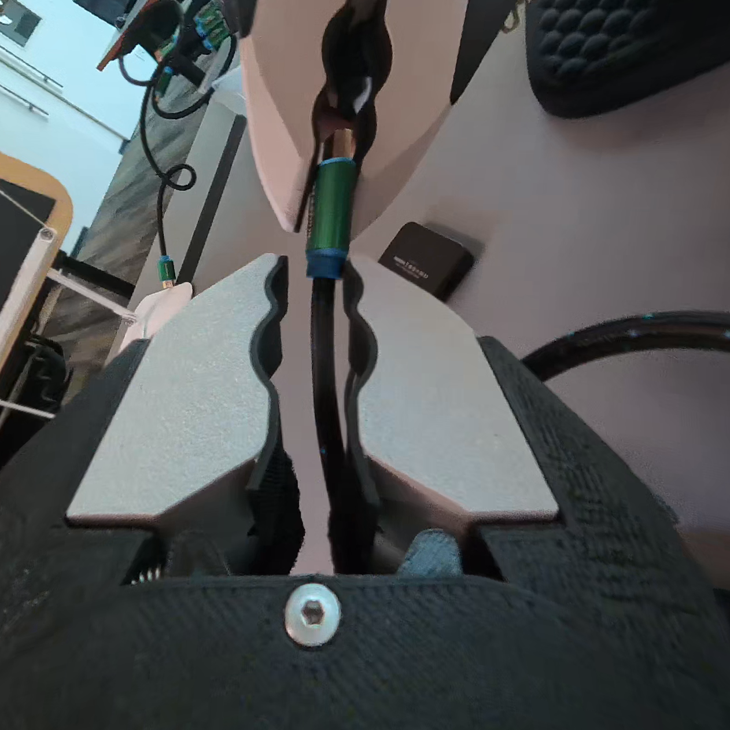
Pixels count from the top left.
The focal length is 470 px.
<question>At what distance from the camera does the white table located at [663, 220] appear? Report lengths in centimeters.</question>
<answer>22.4cm.</answer>
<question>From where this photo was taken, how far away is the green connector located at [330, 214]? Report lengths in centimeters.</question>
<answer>12.3cm.</answer>
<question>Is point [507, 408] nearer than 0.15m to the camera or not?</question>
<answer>Yes.</answer>
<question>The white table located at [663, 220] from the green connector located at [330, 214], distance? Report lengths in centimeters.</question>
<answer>18.1cm.</answer>
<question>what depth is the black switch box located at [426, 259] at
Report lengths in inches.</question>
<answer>11.6in.</answer>
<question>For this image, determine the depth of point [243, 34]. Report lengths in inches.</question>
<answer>4.6in.</answer>
